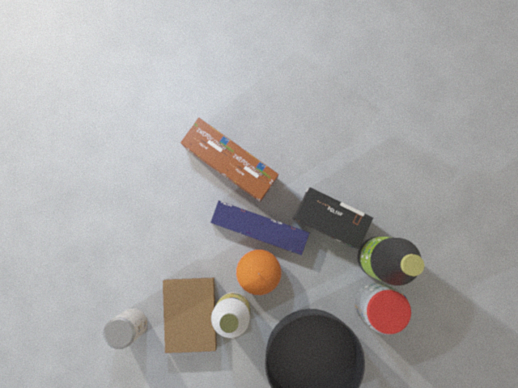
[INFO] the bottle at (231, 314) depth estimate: 1.09 m
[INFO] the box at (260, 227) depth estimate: 1.26 m
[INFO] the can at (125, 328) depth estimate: 1.16 m
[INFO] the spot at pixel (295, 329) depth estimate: 1.28 m
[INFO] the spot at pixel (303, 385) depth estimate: 1.28 m
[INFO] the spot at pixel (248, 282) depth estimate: 1.22 m
